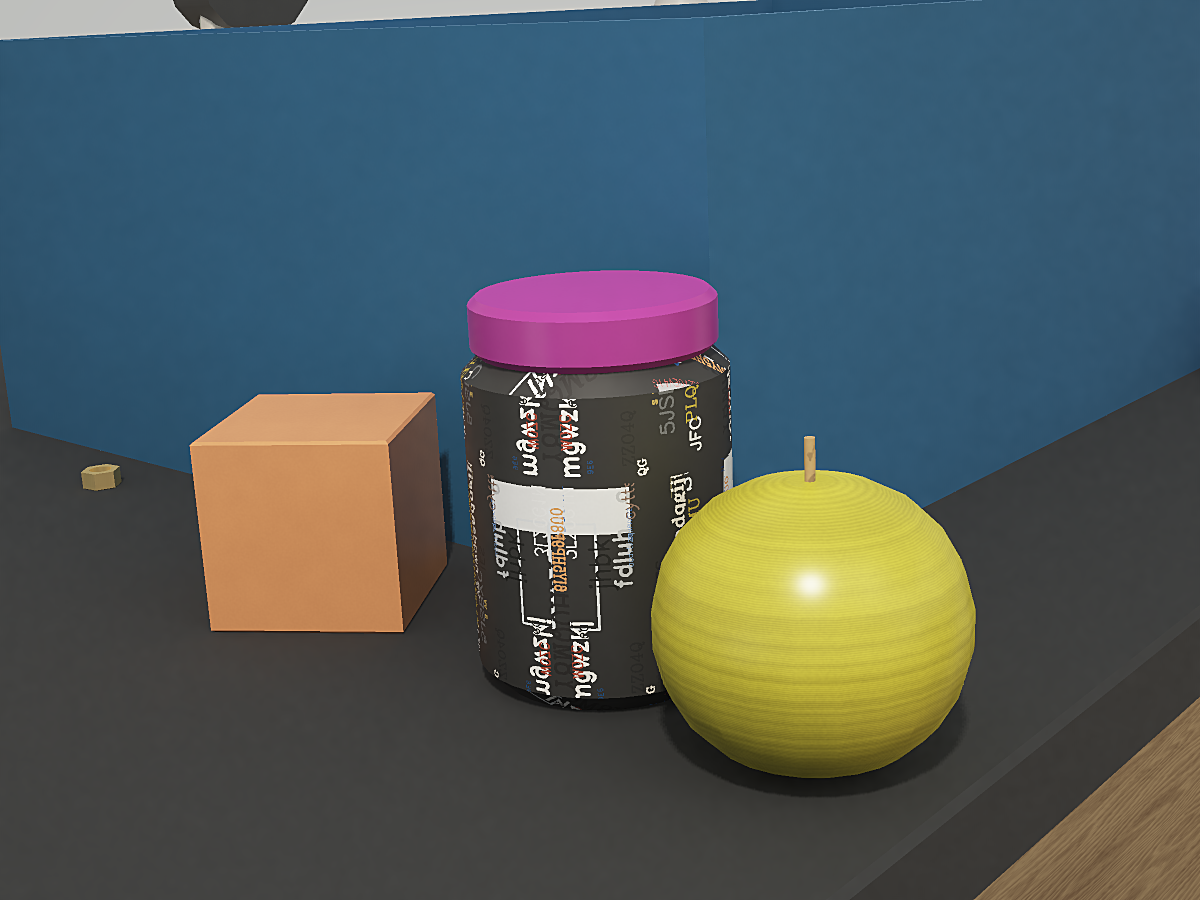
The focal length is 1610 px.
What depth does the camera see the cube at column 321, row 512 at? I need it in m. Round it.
0.46 m.
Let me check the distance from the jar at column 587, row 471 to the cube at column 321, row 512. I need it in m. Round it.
0.11 m.
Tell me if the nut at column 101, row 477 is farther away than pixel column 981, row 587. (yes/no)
Yes.
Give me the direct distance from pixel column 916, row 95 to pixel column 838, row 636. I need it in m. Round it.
0.24 m.
